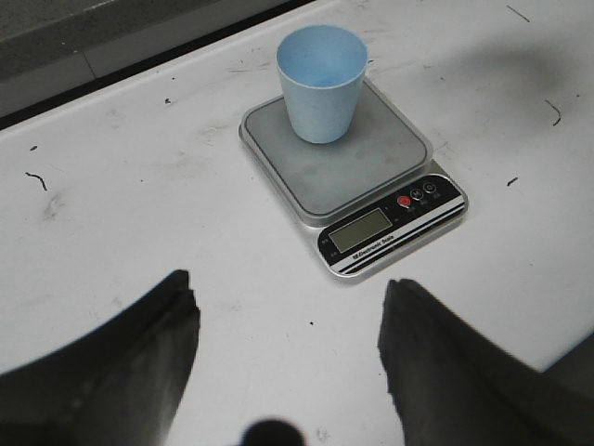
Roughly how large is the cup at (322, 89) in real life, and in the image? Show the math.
Physical size ~ 10.0 cm
Endpoints: (322, 25), (322, 143)
Size in the image = 143 - 25 = 118 px
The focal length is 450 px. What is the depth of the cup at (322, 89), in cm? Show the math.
Depth = focal length * physical size / size in the image = 450 * 10.0 / 118 = 38.1 cm
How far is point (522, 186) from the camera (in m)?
0.439
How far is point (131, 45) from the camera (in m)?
0.513
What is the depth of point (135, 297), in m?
0.393
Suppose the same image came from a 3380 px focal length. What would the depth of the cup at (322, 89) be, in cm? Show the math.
Depth = focal length * physical size / size in the image = 3380 * 10.0 / 118 = 286.4 cm
